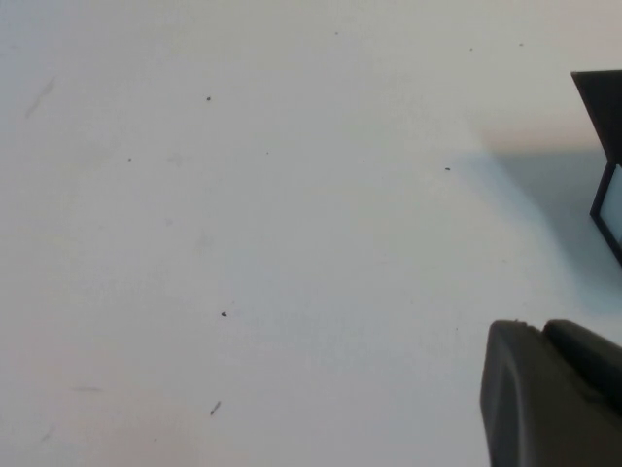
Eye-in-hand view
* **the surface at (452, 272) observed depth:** 0.278 metres
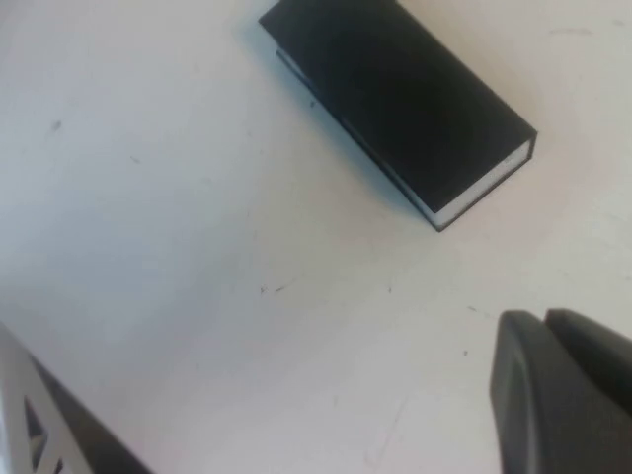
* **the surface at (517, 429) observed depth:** 0.103 metres
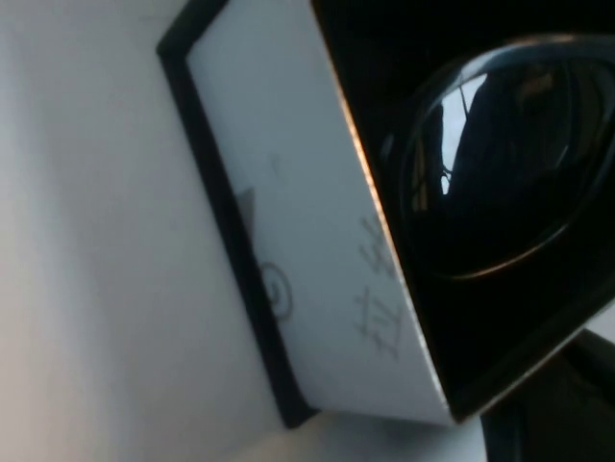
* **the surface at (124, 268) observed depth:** 0.094 metres
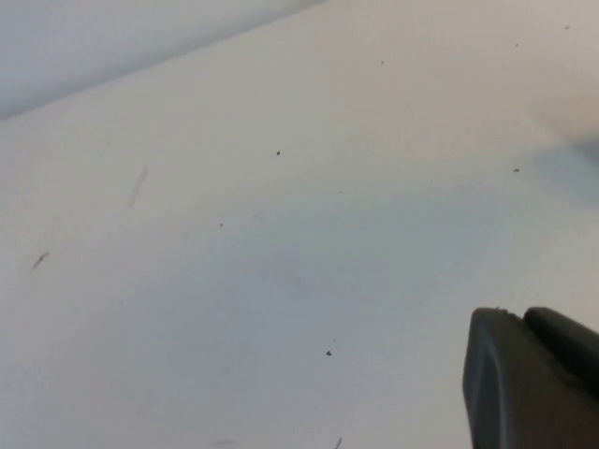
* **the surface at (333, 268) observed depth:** 0.313 metres
